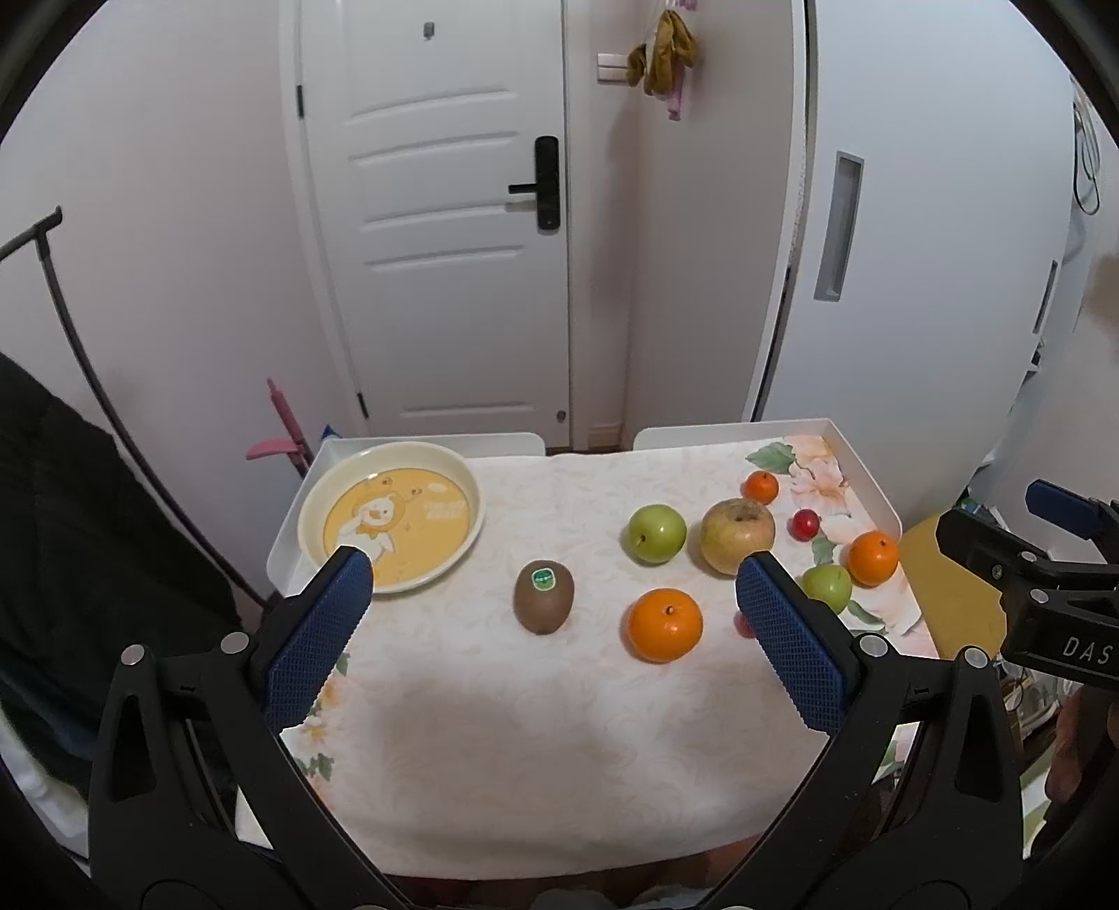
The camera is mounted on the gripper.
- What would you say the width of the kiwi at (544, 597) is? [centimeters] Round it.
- 5 centimeters
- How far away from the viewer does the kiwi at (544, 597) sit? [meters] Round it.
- 0.32 meters
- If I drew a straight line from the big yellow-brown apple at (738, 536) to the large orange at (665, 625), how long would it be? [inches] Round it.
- 4 inches
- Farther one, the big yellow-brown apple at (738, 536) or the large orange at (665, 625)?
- the big yellow-brown apple
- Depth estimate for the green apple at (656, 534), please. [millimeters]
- 361 millimeters
